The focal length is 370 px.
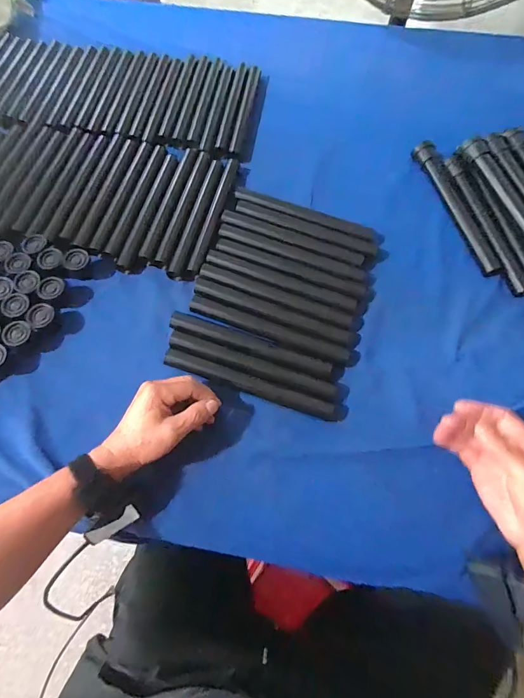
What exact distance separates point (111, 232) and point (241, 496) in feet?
1.376

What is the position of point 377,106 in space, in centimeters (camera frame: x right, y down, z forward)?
(21.9, -46.3, 70.3)

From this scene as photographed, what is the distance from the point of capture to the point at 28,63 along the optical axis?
69.9cm

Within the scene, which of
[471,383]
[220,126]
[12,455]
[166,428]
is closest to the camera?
[166,428]

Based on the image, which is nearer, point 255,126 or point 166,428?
point 166,428

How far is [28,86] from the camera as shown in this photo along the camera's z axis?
67.3 centimetres

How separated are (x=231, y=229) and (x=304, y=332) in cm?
19.6

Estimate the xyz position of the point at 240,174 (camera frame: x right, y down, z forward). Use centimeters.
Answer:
(-3.6, -29.4, 60.9)

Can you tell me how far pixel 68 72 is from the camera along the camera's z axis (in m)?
0.691

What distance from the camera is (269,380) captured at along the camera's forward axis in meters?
0.481

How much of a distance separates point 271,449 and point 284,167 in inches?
18.66

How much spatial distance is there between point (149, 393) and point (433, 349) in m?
0.372

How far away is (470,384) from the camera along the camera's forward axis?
496 mm

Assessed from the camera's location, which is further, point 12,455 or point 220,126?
point 220,126

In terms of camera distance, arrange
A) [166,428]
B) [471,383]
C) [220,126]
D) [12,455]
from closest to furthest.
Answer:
[166,428], [12,455], [471,383], [220,126]

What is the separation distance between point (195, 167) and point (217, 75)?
240 mm

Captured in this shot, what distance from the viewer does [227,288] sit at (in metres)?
0.529

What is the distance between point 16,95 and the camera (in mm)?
660

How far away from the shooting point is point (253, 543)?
1.404ft

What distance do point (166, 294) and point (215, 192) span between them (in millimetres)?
191

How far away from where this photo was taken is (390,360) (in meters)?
0.506

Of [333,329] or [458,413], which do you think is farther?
[333,329]

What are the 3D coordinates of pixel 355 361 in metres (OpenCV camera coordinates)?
(0.125, 0.016, 0.504)
